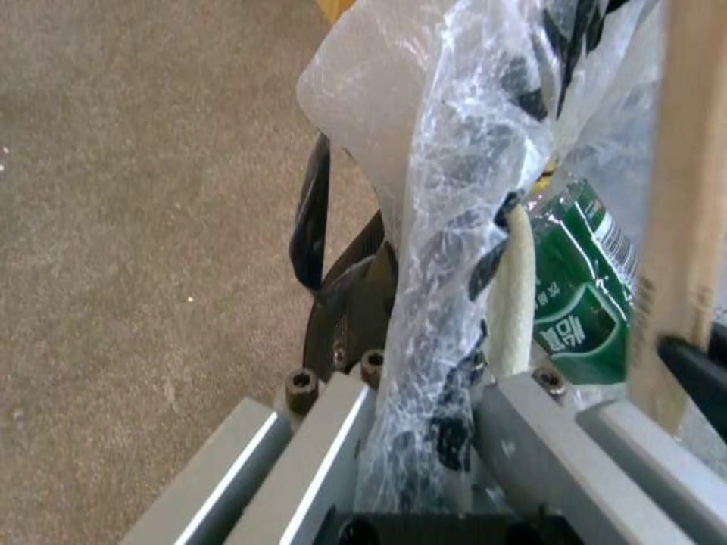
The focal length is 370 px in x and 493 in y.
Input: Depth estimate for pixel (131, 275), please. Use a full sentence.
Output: Pixel (131, 275) appears at a camera distance of 39.4 cm.
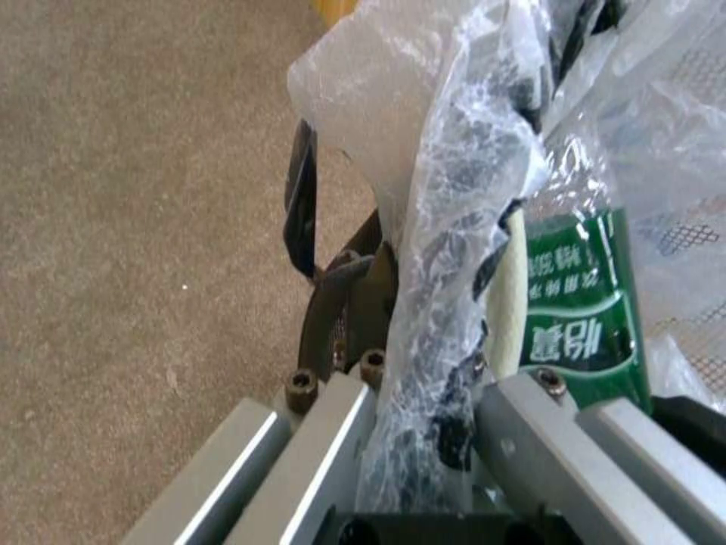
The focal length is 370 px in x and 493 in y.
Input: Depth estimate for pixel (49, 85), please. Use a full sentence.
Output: Pixel (49, 85) appears at a camera distance of 45.8 cm.
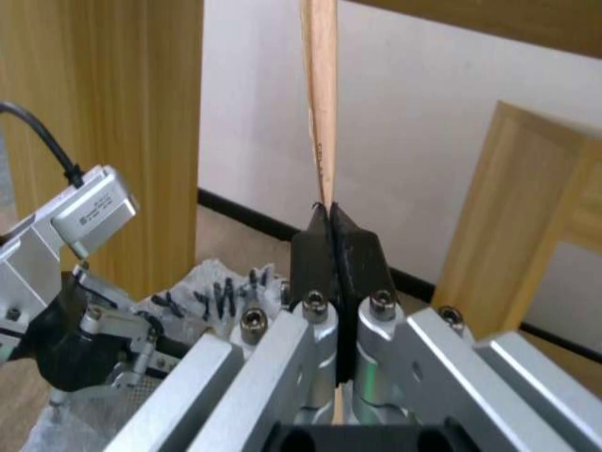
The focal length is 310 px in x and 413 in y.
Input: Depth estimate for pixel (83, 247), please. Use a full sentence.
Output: Pixel (83, 247) appears at a camera distance of 25.0 cm.
